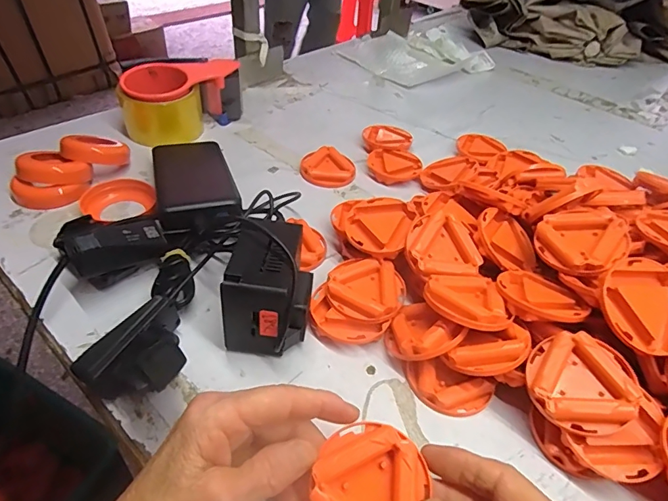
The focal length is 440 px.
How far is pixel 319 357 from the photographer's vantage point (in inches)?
13.03

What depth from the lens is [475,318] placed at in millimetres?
296

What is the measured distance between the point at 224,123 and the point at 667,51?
3.186 feet

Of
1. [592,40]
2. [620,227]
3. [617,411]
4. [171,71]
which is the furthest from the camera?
[592,40]

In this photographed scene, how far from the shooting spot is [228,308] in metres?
0.295

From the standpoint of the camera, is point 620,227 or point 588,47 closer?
point 620,227

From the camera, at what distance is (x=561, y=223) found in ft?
1.157

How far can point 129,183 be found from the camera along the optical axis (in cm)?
44.7

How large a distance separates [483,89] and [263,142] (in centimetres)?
41.2

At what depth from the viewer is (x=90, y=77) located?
93.83 inches

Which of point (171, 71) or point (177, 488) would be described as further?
point (171, 71)

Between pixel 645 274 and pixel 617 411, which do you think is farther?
pixel 645 274

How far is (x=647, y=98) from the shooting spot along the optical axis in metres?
0.774

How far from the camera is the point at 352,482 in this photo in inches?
9.31

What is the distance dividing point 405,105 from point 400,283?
16.01 inches

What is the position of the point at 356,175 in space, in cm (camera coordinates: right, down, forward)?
(2.7, -8.8, 51.6)

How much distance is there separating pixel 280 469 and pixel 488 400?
16.4 centimetres

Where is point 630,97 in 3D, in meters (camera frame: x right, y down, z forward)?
(0.521, -0.269, 0.772)

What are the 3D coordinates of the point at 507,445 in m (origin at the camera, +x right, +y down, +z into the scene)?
(0.116, 0.130, 0.296)

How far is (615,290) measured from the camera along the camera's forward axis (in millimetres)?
297

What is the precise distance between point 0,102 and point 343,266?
8.767 feet

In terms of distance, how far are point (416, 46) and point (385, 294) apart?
679 millimetres

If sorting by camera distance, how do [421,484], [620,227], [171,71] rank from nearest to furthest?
[421,484] < [620,227] < [171,71]
